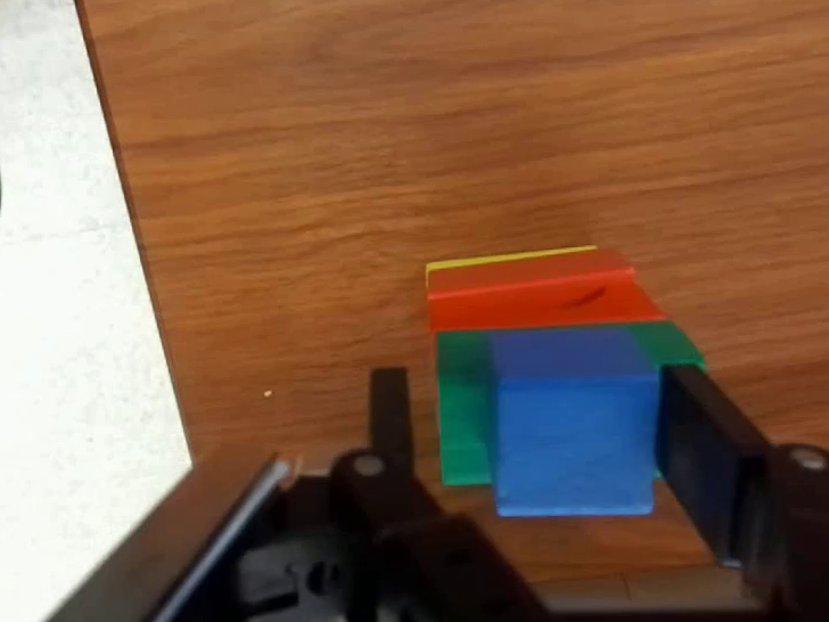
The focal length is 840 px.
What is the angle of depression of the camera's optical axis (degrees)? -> 74°
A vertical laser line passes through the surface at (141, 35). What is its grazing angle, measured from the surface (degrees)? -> 90°
